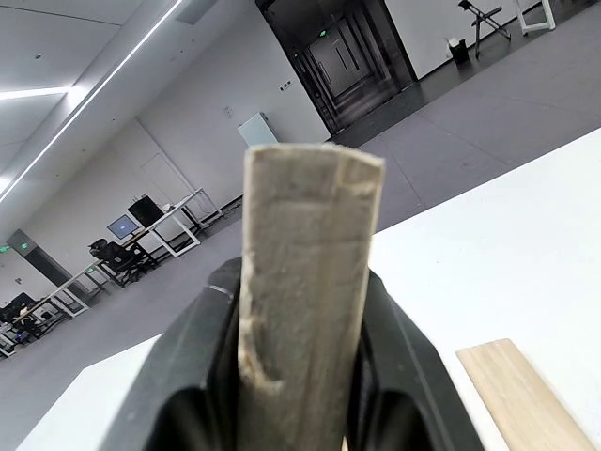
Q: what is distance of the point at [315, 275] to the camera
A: The point at [315, 275] sits about 0.06 m away.
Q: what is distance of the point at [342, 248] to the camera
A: The point at [342, 248] sits about 0.06 m away.
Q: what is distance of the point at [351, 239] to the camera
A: The point at [351, 239] sits about 0.06 m away.
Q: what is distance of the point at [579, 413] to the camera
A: The point at [579, 413] sits about 0.15 m away.
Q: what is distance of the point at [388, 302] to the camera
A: The point at [388, 302] sits about 0.07 m away.
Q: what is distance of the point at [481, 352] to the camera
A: The point at [481, 352] sits about 0.21 m away.
